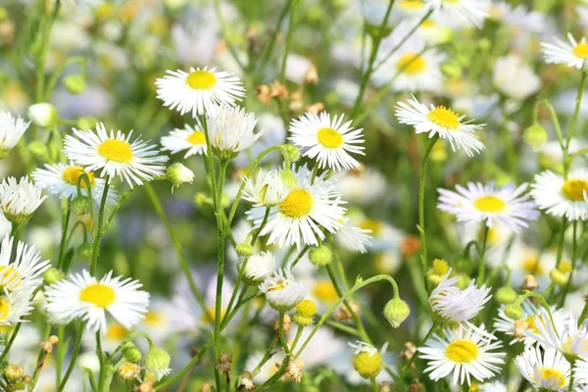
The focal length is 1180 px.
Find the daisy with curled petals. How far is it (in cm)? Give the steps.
Location: (98, 300)
Edges: (45, 296), (148, 304)
Size in the image = sqrt((148 - 45)^2 + (304 - 296)^2) = 103 px
Physical size ≈ 2.0 cm
Depth = focal length * physical size / size in the image = 1180 * 2.0 / 103 = 22.9 cm
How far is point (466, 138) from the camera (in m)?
0.265
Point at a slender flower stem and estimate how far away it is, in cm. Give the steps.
Location: (422, 206)
Edges: (426, 288), (434, 135)
Size in the image = sqrt((434 - 426)^2 + (288 - 135)^2) = 153 px
Physical size ≈ 3.4 cm
Depth = focal length * physical size / size in the image = 1180 * 3.4 / 153 = 26.2 cm
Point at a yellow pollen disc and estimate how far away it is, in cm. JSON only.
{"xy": [98, 295], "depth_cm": 23.2}
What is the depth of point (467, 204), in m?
0.307
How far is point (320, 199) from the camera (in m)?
0.260
